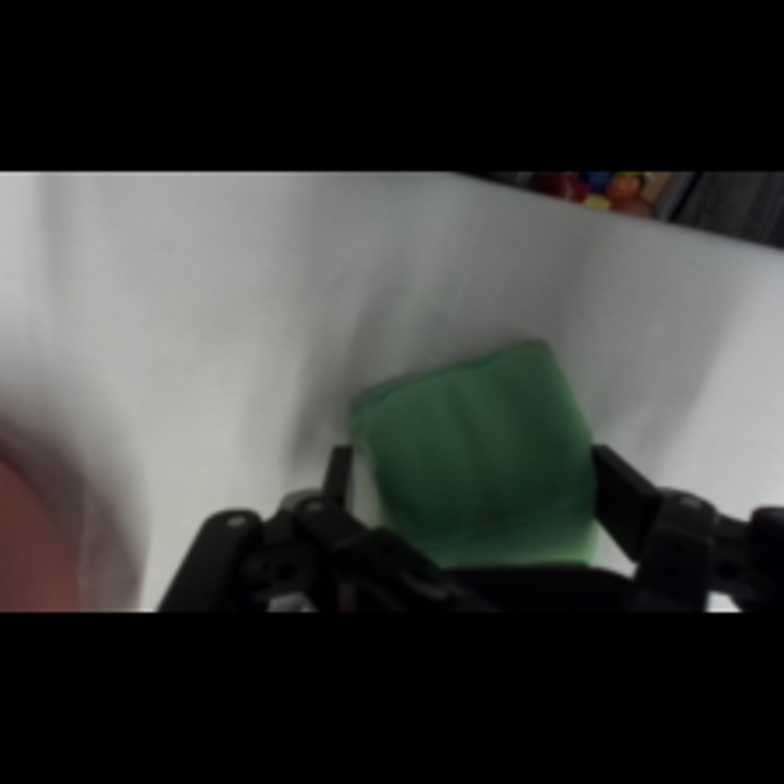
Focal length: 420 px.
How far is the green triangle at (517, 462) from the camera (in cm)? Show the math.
Actual size ≈ 7.3 cm
Edge pixels: (383, 501), (592, 441)
Size in pixels = √((592 − 383)² + (501 − 441)²) = 217 px
Depth = focal length × actual size / size in pixels = 420 × 7.3 / 217 = 14.1 cm
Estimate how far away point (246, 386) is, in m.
0.164
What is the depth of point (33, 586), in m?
0.138
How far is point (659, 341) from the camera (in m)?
0.164
